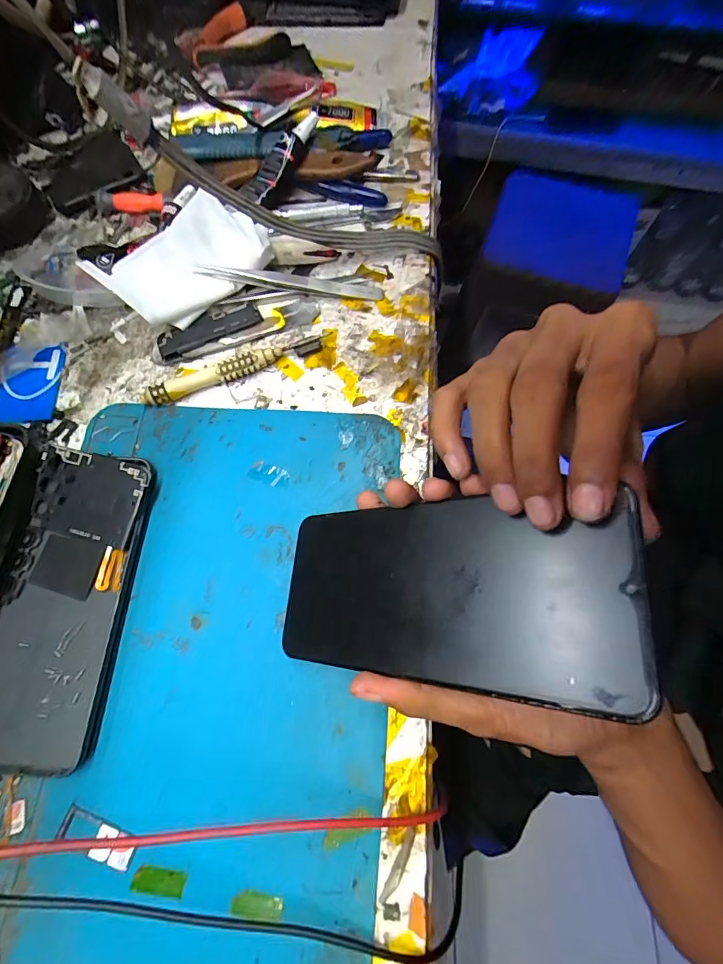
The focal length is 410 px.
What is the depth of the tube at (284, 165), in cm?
30.7
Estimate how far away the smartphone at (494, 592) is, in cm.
17.3
